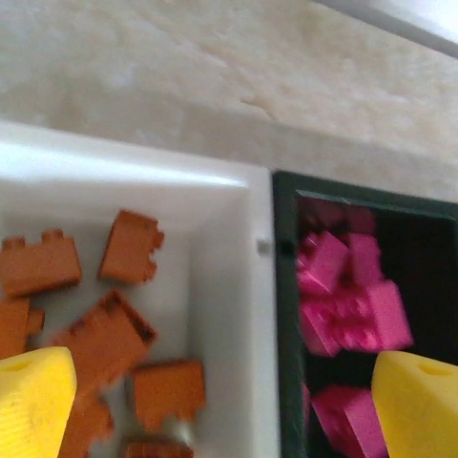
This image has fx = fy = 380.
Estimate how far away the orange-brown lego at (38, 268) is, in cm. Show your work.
True span ~ 2.0 cm
Edge pixels: (33, 244), (43, 291)
Span in pixels = sqrt((43 - 33)**2 + (291 - 244)**2) = 48 px
Depth = focal length * true span / span in pixels = 380 * 2.0 / 48 = 15.8 cm
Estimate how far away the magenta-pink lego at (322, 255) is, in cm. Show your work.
True span ~ 3.5 cm
Edge pixels: (322, 233), (322, 293)
Span in pixels = 293 - 233 = 60 px
Depth = focal length * true span / span in pixels = 380 * 3.5 / 60 = 22.2 cm
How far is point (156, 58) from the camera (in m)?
0.243
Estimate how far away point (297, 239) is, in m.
0.156
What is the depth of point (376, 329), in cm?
18.8
